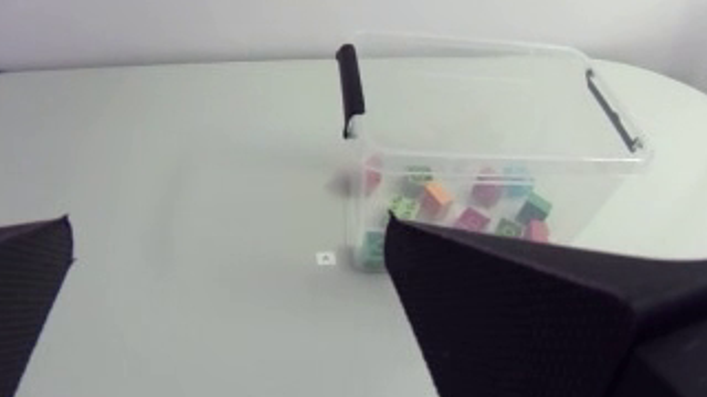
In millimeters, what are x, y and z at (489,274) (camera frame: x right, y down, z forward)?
(22, 13, 78)

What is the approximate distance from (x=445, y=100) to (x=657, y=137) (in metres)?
0.462

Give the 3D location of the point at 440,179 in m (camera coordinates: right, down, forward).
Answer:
(0.068, -0.013, 0.386)

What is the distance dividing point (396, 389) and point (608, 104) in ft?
1.123

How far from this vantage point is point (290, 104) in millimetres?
674

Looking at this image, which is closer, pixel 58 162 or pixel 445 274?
pixel 445 274

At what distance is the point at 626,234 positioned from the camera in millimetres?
578

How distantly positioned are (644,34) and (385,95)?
2.473ft

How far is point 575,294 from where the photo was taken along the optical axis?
60 millimetres

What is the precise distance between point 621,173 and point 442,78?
0.720 feet

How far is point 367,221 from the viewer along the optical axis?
0.441 metres

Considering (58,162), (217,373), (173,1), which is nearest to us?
(217,373)

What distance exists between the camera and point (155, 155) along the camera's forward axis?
57.1 centimetres

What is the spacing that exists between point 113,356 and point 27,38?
1.756 feet

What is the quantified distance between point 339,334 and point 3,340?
1.305 ft

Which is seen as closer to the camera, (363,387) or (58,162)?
(363,387)

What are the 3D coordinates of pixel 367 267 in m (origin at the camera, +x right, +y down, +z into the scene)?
(0.016, 0.070, 0.502)

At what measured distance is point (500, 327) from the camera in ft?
0.248

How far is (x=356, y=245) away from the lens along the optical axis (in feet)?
1.598

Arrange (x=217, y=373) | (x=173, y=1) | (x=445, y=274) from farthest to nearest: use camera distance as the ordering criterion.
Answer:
(x=173, y=1), (x=217, y=373), (x=445, y=274)

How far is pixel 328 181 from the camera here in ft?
1.910

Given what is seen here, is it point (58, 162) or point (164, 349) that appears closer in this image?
point (164, 349)

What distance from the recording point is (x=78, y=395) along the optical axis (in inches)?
14.11
